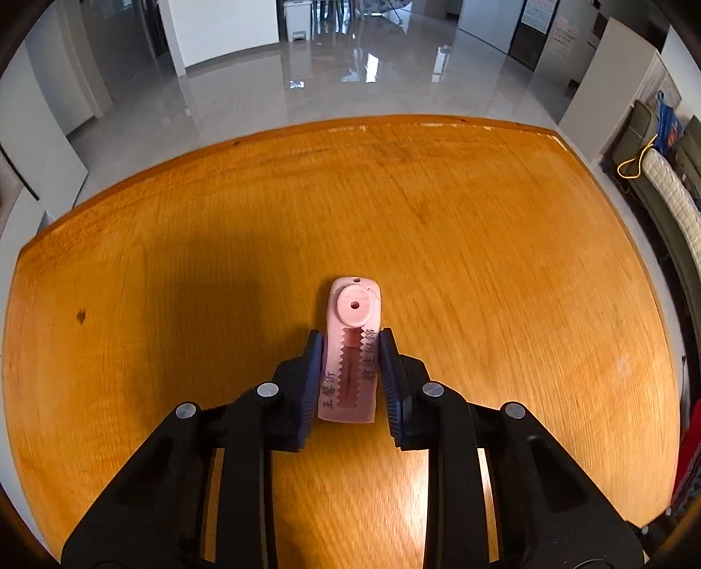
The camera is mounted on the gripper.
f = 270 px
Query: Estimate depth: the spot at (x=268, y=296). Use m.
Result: 0.13 m.
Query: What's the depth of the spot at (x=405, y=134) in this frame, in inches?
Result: 8 in.
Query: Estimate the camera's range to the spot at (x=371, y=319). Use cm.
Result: 12 cm.
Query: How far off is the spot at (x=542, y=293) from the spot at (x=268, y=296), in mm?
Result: 160 mm.
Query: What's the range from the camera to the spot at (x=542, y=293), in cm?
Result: 14 cm.
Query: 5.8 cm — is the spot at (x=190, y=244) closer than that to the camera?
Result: Nope.
